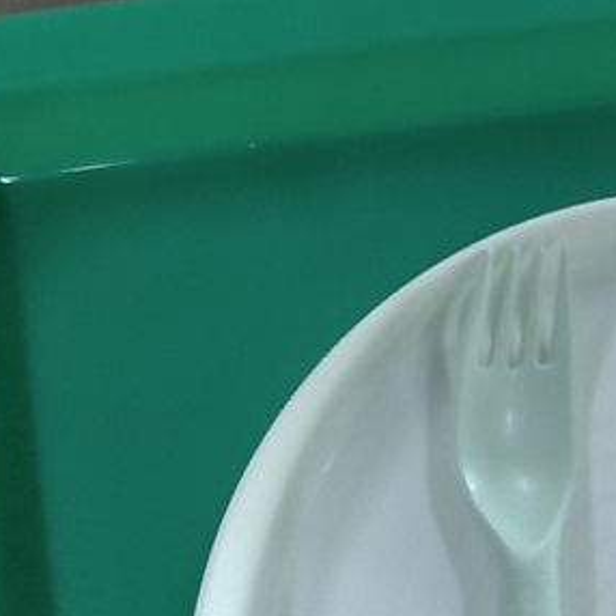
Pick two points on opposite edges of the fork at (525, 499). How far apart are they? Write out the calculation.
Real span ≈ 1.8 cm
Edges: (470, 499), (569, 499)
Span in the image = 569 - 470 = 99 px
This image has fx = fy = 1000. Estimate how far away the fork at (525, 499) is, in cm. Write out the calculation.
Distance = focal length × real span / span in the image = 1000 × 1.8 / 99 = 18.2 cm
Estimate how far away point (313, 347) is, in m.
0.20
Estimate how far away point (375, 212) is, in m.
0.20
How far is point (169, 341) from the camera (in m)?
0.20
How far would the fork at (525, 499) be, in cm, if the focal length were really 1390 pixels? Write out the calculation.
Distance = focal length × real span / span in the image = 1390 × 1.8 / 99 = 25.3 cm
